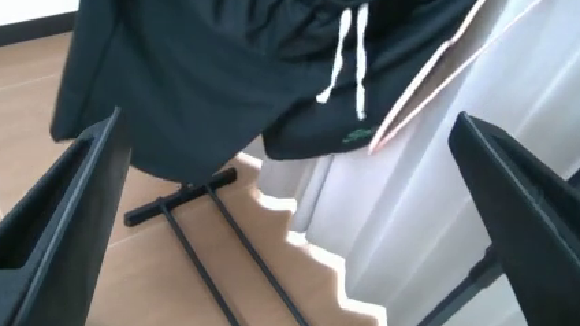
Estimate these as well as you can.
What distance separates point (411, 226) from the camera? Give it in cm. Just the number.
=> 110
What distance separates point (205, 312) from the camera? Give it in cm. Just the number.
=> 125
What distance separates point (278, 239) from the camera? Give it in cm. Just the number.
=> 146
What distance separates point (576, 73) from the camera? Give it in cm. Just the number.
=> 67
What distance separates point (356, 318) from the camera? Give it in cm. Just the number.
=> 134
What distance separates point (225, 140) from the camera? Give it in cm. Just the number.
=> 62
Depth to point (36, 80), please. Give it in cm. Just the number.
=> 164
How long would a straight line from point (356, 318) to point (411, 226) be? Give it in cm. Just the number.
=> 40
